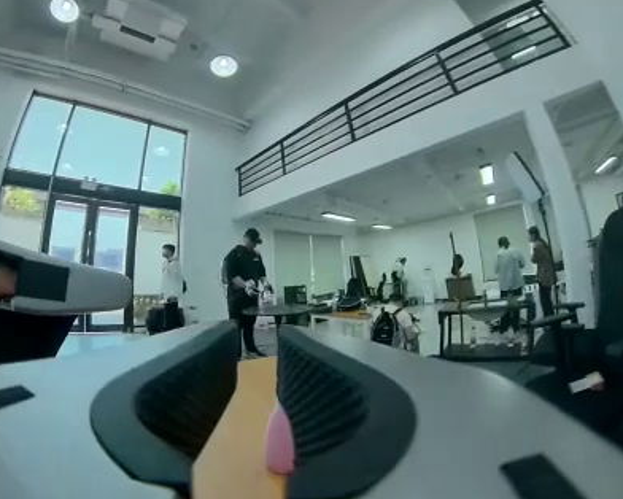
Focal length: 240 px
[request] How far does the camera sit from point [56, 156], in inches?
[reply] 99.4 inches or so.
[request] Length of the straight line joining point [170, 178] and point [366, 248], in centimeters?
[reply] Roughly 556.5 centimeters in a straight line.
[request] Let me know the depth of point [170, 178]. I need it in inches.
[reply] I'd say 160.6 inches.
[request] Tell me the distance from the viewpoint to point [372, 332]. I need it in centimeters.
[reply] Maybe 301.9 centimeters.
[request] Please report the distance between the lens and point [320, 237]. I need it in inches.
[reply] I'd say 258.2 inches.
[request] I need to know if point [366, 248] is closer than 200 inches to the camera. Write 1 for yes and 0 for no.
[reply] 0
